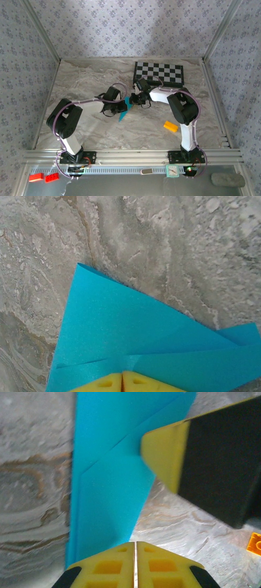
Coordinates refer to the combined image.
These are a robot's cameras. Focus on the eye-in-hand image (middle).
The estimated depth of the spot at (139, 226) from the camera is 8 cm.
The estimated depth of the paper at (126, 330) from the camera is 9 cm.
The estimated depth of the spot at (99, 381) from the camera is 8 cm.
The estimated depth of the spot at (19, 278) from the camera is 13 cm.
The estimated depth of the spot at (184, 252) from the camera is 7 cm.
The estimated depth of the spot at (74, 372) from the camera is 11 cm.
